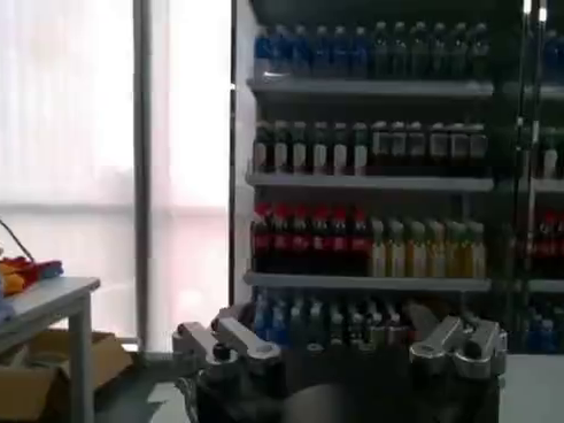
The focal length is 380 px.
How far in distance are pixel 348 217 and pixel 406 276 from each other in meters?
0.296

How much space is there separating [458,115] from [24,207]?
2242mm

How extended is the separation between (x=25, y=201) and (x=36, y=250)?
265 millimetres

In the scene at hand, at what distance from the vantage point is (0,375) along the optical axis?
1.622 m

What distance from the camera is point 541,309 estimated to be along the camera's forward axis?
139.8 cm

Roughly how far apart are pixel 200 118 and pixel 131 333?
1211 mm

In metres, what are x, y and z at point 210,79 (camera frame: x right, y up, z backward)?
(-0.362, 0.677, -1.994)

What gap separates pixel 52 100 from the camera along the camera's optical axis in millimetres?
2096

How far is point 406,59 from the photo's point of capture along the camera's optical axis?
137.1 cm

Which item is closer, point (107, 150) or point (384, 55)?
point (384, 55)

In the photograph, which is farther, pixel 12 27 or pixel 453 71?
pixel 12 27

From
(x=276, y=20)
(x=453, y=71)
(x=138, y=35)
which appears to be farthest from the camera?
(x=138, y=35)

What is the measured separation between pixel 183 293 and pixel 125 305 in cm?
33.1

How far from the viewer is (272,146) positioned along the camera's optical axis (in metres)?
1.391

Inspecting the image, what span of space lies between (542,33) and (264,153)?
0.995m

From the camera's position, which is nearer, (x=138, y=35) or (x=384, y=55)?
(x=384, y=55)

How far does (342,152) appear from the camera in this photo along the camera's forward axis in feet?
4.467

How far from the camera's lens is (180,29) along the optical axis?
6.531 feet

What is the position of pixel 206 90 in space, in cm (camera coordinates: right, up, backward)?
(-38.7, 62.5, -200.0)

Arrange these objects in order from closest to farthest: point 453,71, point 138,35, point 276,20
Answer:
point 453,71, point 276,20, point 138,35

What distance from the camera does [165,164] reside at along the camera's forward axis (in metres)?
2.044

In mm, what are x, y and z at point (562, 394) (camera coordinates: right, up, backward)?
(372, -244, -468)

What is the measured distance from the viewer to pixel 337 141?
137.7 cm
